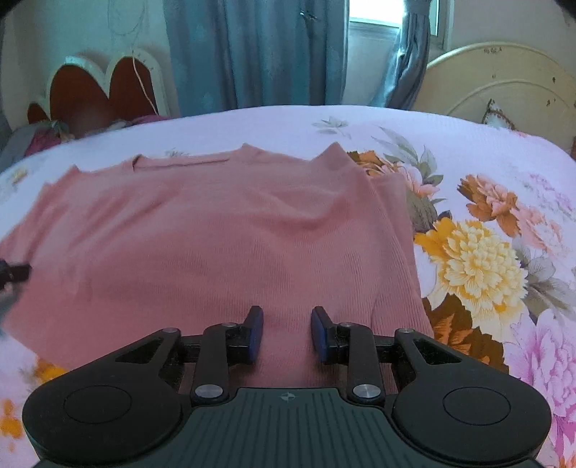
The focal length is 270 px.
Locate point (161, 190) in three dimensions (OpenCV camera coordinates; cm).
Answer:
(-14.1, -6.4, 26.9)

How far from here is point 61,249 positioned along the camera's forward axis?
8.24 inches

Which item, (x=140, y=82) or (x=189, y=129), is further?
(x=140, y=82)

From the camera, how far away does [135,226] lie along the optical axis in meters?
0.23

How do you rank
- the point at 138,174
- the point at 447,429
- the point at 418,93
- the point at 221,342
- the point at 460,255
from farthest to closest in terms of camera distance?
the point at 418,93 → the point at 138,174 → the point at 460,255 → the point at 221,342 → the point at 447,429

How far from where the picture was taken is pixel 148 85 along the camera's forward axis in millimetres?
1128

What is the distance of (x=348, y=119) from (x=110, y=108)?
5.154 ft

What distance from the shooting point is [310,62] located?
98.1 cm

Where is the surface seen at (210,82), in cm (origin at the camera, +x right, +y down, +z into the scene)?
(-38.4, -80.7, 108.6)

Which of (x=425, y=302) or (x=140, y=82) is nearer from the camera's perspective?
(x=425, y=302)

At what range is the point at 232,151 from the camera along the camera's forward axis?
1.063ft

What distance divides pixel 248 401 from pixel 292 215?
0.608 feet

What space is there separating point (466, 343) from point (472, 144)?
366mm

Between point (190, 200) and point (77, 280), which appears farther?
point (190, 200)

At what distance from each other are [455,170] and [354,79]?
104.7 centimetres

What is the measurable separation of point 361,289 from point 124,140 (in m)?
0.50

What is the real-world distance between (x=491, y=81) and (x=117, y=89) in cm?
204.0

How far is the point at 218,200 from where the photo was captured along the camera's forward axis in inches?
9.78

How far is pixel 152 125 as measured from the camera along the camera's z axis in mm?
464

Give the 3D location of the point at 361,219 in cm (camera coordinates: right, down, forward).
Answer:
(6.3, -2.5, 22.5)

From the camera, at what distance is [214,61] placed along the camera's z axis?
100.6 centimetres

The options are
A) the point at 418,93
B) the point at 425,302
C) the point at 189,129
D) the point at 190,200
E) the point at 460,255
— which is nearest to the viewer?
the point at 425,302

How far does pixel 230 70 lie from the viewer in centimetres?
106.8
